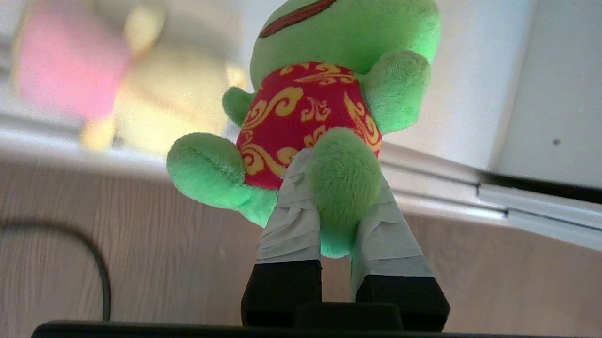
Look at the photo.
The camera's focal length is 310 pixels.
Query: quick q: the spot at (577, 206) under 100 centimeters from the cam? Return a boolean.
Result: true
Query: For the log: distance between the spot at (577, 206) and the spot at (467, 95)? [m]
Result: around 0.254 meters
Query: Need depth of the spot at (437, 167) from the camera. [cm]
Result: around 57.2 centimeters
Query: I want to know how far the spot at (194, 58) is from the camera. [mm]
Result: around 296 millimeters
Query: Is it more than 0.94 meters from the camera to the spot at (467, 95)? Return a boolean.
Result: false
